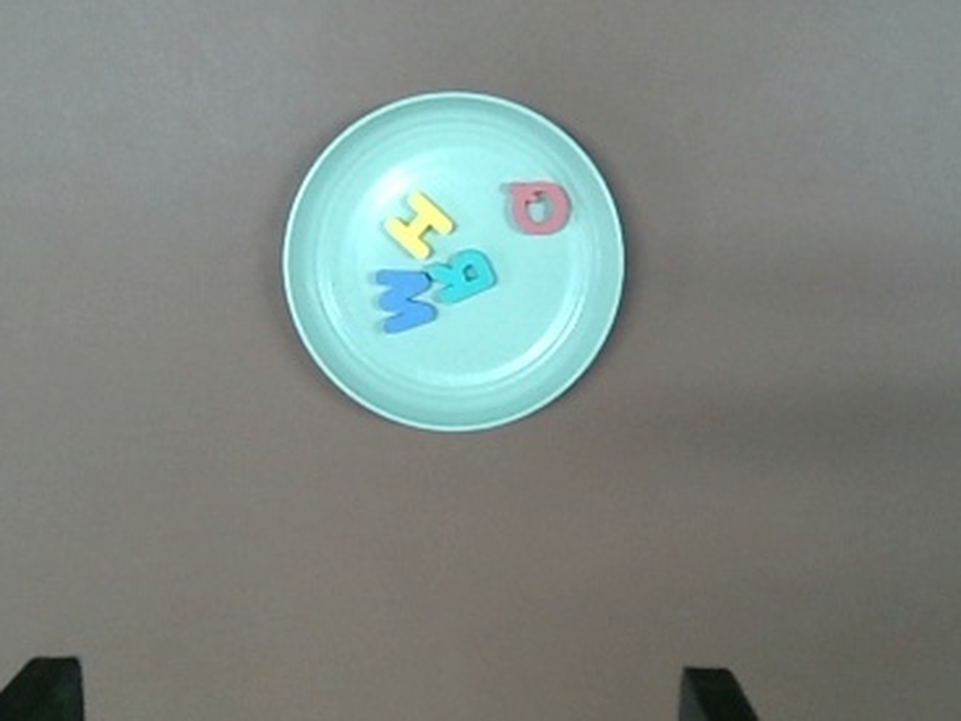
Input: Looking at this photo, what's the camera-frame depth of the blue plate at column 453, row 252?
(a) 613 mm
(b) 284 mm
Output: (a) 613 mm
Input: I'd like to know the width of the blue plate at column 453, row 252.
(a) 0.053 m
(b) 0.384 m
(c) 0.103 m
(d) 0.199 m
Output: (d) 0.199 m
